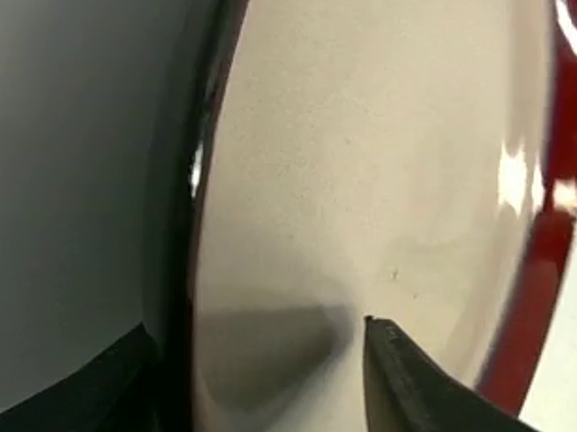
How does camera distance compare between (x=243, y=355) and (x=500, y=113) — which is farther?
(x=500, y=113)

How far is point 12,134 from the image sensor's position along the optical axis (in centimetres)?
12.6

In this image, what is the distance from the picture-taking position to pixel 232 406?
140 millimetres

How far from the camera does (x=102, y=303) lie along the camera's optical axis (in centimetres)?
14.9

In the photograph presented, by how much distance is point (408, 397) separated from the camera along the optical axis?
0.324 feet

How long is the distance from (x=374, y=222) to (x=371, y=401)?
4.7cm

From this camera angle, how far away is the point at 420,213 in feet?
0.605

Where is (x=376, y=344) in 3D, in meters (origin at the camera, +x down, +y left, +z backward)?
(0.023, -0.015, -0.128)

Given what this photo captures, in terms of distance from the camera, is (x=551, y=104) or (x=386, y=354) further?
(x=551, y=104)

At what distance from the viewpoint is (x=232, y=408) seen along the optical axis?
14.0 centimetres

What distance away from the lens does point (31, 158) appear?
130 millimetres

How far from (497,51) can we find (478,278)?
66 millimetres

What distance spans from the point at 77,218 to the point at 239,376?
4.3cm

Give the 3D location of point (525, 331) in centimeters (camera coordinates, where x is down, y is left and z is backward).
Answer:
(3.7, -7.7, -23.5)

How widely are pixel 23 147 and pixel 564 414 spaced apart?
13.11 inches

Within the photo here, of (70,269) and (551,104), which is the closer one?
(70,269)

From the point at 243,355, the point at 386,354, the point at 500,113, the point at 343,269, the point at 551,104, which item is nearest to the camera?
the point at 386,354

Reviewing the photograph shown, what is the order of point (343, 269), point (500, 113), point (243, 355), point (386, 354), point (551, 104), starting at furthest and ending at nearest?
point (551, 104) → point (500, 113) → point (343, 269) → point (243, 355) → point (386, 354)

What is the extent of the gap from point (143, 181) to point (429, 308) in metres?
0.089

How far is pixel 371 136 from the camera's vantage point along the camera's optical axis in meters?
0.161

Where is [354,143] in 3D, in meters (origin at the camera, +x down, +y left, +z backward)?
(-0.015, -0.014, -0.157)

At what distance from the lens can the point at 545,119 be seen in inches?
8.82

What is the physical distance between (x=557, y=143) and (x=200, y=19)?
133mm
